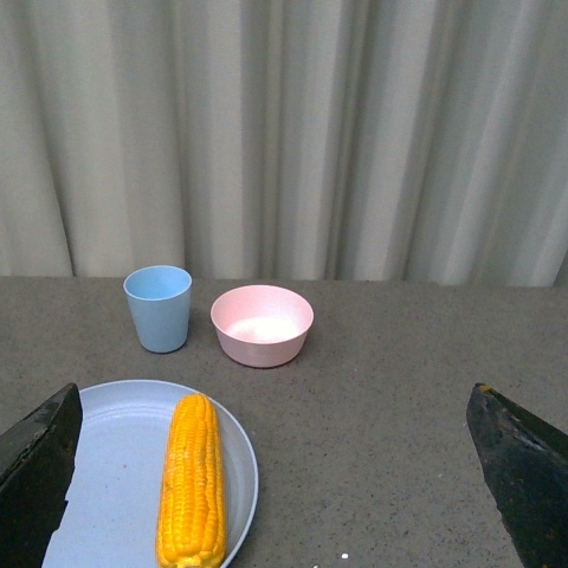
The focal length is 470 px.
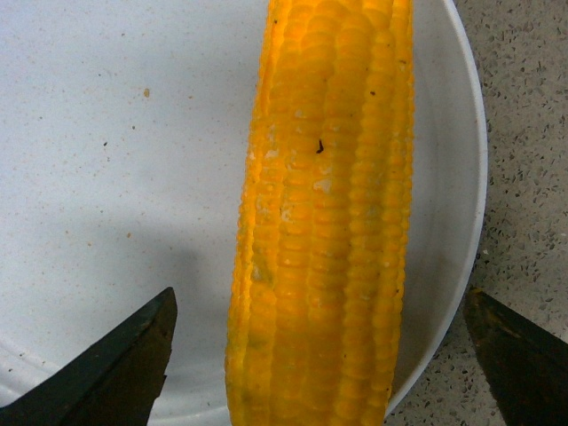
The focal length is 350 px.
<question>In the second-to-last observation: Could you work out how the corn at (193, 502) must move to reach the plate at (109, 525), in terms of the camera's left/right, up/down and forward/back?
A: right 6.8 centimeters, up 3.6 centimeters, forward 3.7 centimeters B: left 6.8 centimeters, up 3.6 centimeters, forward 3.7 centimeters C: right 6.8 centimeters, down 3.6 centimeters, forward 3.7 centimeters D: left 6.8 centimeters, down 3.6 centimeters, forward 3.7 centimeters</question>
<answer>D</answer>
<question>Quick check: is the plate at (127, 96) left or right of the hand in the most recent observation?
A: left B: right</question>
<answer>A</answer>
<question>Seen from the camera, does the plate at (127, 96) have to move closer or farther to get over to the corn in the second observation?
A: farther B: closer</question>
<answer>B</answer>
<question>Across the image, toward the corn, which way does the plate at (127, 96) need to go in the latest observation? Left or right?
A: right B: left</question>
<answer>A</answer>
